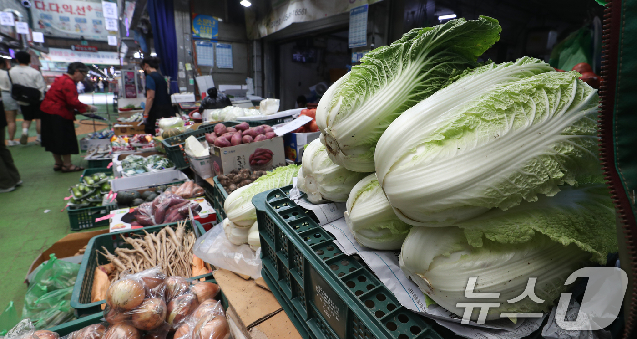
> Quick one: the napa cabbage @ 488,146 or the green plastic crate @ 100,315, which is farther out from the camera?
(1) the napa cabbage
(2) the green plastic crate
(2)
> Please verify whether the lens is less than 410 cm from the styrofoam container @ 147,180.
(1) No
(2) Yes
(2)
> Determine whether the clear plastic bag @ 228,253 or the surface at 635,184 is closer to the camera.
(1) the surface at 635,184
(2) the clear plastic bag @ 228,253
(1)
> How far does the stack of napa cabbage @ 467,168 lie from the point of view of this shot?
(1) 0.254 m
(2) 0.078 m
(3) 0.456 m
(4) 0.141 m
(3)
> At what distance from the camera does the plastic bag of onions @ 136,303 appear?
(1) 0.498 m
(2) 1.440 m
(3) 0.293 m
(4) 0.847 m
(4)
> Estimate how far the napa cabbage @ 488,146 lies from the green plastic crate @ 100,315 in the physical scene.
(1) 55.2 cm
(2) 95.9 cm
(2)
